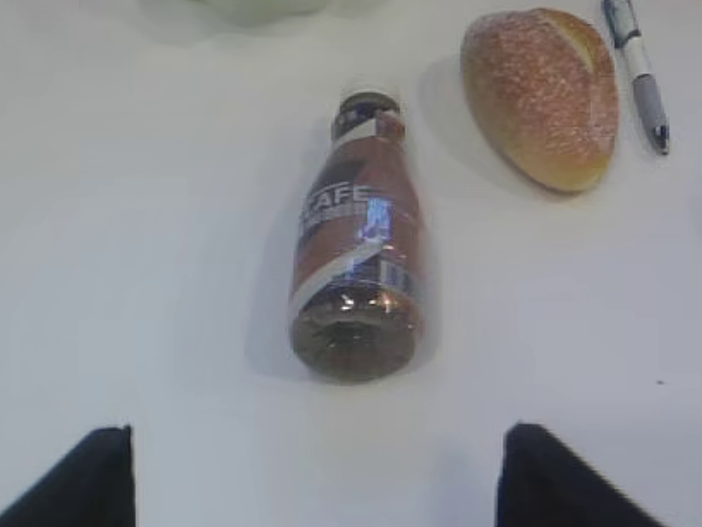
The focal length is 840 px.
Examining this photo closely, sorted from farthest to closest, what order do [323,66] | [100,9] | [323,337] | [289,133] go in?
[100,9] > [323,66] > [289,133] > [323,337]

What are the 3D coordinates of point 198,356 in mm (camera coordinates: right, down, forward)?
(-71, 43, 386)

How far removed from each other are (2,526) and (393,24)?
0.48m

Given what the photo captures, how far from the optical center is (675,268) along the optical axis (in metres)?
0.41

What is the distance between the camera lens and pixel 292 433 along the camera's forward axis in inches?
14.27

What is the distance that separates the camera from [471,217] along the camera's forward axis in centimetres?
43.4

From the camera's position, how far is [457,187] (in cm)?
44.6

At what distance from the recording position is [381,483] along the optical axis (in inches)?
13.75

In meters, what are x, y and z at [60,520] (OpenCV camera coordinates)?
(-0.031, 0.028, 0.089)

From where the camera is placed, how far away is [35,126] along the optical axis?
0.48m

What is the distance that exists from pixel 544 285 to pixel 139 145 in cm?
23.3

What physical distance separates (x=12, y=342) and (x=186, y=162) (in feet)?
0.44

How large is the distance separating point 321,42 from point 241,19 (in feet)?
0.19

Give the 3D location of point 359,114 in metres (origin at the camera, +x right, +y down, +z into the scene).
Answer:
(0.004, -0.075, 0.422)

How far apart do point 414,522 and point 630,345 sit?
12.9cm

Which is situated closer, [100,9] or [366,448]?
[366,448]

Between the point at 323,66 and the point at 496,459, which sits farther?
the point at 323,66

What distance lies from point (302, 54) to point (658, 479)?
0.31 m

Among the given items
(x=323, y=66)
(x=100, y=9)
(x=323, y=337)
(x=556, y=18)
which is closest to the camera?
(x=323, y=337)

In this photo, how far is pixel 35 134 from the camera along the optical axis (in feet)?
1.56

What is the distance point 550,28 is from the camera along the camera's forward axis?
1.397 ft

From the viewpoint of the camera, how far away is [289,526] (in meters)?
0.34

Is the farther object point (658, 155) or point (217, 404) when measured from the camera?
point (658, 155)
